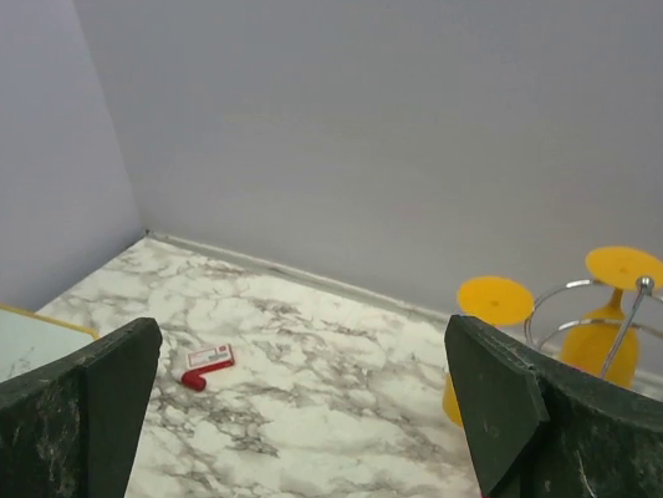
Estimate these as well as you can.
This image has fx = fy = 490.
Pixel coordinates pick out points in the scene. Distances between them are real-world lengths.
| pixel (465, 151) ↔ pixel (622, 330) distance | 33.2 cm. |
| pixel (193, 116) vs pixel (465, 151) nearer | Pixel (465, 151). |
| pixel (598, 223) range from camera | 65.4 cm. |
